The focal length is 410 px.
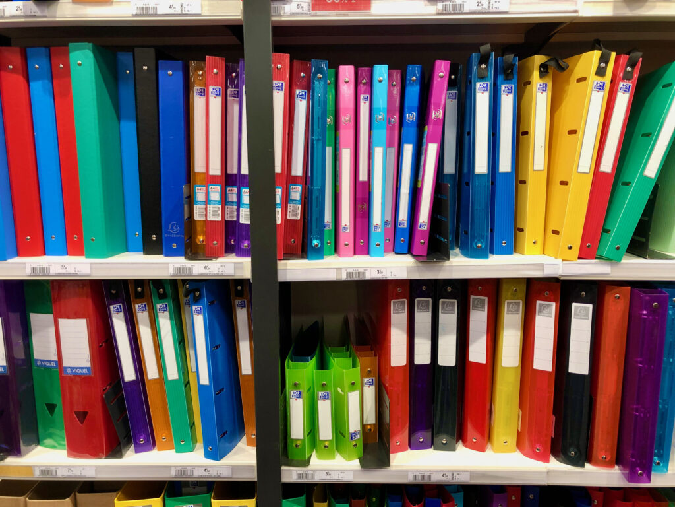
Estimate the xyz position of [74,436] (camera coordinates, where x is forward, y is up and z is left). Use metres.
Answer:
(1.08, -0.48, 0.69)

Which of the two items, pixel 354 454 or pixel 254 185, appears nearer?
pixel 254 185

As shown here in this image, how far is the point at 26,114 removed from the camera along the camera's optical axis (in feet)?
3.31

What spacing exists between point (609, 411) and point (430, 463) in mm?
473

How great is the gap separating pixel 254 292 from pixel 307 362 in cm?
26

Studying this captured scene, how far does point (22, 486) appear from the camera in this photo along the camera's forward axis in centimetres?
125

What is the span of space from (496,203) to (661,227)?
1.47 feet

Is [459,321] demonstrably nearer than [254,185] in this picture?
No

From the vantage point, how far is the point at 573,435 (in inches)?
41.8

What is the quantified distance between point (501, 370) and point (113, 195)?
110cm

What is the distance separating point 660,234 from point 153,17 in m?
1.36

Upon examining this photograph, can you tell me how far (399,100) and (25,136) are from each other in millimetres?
922

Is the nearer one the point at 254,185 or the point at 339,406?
the point at 254,185

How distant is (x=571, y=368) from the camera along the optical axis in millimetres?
1047

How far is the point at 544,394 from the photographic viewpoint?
107 cm

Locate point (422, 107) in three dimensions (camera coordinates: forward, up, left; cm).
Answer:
(104, 37, -21)

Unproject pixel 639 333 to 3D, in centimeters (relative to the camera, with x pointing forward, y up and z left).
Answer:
(102, -20, -74)

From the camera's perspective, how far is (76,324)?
1055mm

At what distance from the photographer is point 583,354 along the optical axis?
1.03 m

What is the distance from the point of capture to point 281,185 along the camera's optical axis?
3.26ft

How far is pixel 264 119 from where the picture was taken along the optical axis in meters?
0.89
